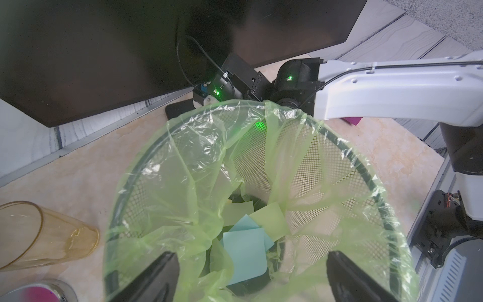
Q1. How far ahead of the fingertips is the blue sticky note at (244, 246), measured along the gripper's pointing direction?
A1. 12.6 centimeters

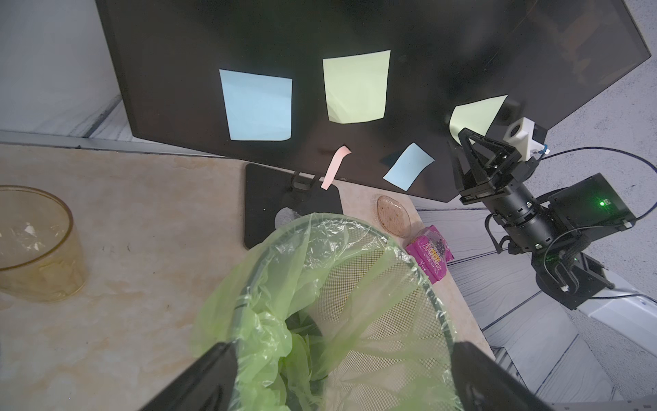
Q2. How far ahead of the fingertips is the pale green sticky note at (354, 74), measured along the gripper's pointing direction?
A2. 23.5 centimeters

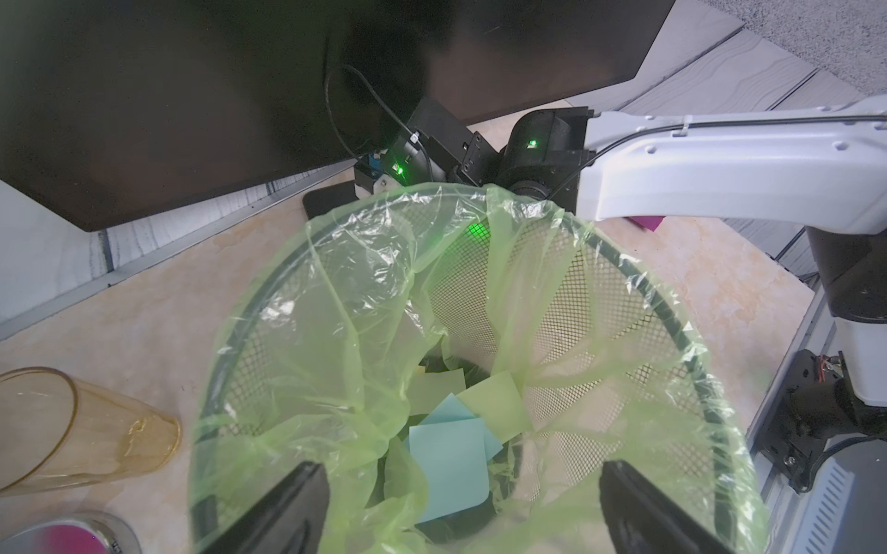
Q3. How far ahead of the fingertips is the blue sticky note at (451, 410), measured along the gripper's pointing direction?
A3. 14.3 centimeters

